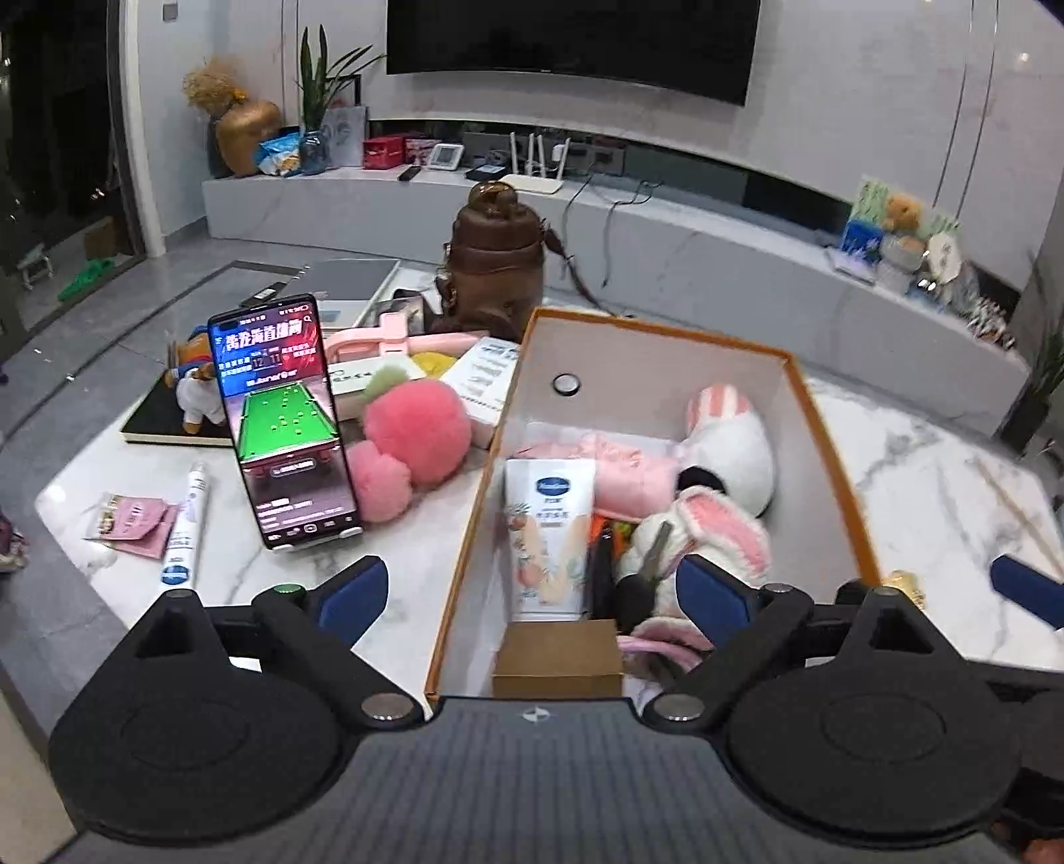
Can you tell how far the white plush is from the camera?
13 in.
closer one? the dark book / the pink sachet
The pink sachet.
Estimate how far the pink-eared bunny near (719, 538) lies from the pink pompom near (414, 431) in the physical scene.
9 in.
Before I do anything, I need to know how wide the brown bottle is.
4 in.
